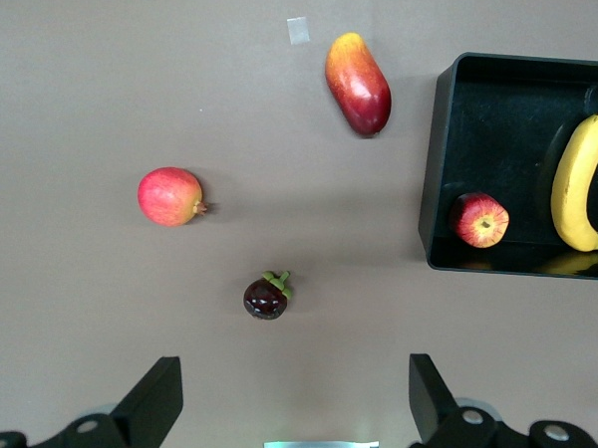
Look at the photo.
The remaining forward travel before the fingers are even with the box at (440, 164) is 11.3 inches.
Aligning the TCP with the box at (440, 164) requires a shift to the right.
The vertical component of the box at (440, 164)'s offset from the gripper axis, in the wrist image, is 3.9 inches up.
